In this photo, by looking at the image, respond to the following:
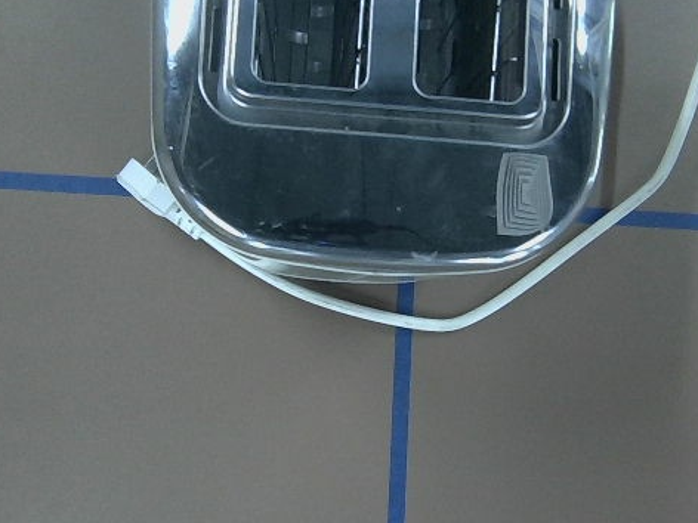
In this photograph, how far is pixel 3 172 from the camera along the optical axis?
0.40m

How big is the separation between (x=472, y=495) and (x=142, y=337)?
0.21 meters

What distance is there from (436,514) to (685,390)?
17.2 cm

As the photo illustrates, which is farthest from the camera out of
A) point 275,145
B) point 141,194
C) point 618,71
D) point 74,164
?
point 618,71

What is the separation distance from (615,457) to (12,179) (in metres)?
0.39

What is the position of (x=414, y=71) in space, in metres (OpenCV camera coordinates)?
(0.022, -0.062, 0.226)

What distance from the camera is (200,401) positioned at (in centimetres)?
39.7

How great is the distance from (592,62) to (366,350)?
8.70 inches

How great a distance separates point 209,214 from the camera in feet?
0.73

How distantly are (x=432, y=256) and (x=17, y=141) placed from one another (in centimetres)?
28.5

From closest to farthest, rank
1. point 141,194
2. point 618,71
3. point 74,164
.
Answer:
point 141,194, point 74,164, point 618,71

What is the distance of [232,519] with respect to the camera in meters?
0.39

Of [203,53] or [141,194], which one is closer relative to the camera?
[203,53]

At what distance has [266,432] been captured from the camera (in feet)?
1.31

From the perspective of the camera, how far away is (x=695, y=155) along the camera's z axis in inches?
16.84

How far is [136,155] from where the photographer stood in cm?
40.1

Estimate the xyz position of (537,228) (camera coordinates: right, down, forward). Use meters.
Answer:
(0.063, -0.011, 0.227)

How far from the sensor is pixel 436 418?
0.41m

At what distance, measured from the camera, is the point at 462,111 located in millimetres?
227

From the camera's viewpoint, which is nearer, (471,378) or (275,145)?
(275,145)

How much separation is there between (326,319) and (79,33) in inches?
8.64

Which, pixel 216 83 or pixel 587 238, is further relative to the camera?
pixel 587 238

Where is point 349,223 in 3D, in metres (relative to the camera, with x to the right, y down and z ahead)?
(0.000, -0.012, 0.222)
